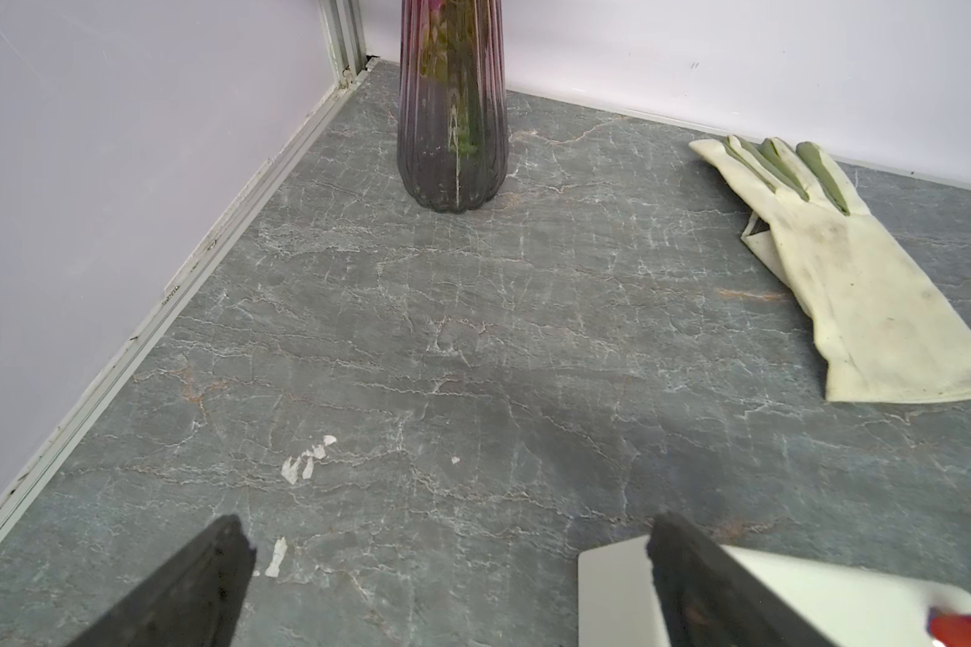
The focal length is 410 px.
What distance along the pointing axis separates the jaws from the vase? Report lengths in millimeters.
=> Something like 288 mm.
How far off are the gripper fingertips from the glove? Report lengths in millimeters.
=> Something like 389 mm.
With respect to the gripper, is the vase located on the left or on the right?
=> It's right for the vase.
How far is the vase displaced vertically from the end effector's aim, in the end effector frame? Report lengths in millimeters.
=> Go 72 mm up.
